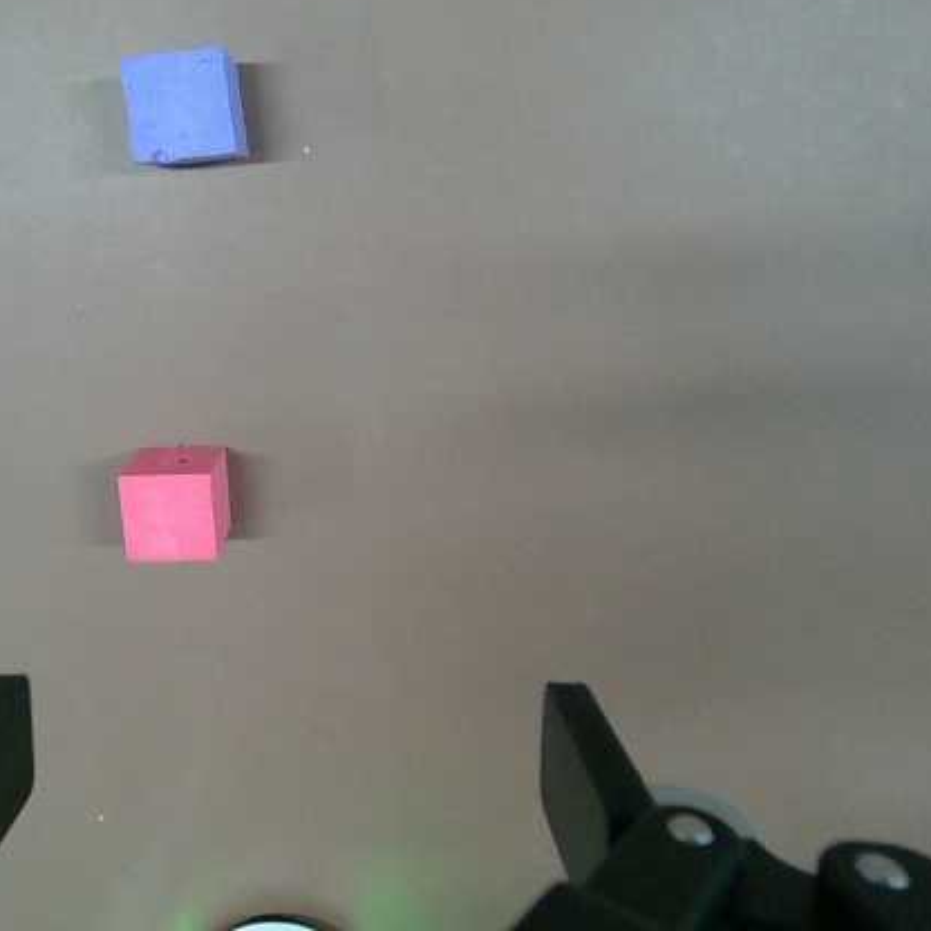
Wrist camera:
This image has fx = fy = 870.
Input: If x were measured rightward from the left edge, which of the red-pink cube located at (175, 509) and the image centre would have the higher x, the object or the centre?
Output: the centre
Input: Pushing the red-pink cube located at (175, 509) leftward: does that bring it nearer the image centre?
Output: no
